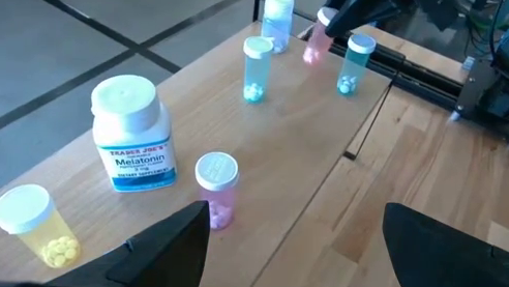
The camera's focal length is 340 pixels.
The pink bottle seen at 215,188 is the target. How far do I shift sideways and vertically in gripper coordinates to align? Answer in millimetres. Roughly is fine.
46 to the left, then 31 down

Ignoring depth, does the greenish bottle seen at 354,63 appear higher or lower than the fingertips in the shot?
Higher.

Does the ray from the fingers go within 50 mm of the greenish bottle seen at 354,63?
Nope.

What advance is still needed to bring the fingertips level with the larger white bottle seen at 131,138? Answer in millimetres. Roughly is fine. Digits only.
113

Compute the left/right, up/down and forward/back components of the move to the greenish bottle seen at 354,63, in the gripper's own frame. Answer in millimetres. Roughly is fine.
71 to the right, then 31 up, then 258 forward

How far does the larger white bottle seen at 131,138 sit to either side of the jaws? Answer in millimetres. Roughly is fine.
103 to the left

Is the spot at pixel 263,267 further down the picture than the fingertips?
Yep.

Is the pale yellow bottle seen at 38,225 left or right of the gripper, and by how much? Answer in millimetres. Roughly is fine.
137 to the left

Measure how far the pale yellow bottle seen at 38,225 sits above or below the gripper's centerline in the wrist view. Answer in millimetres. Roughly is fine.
39 down

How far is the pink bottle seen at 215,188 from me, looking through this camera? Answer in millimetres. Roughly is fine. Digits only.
205

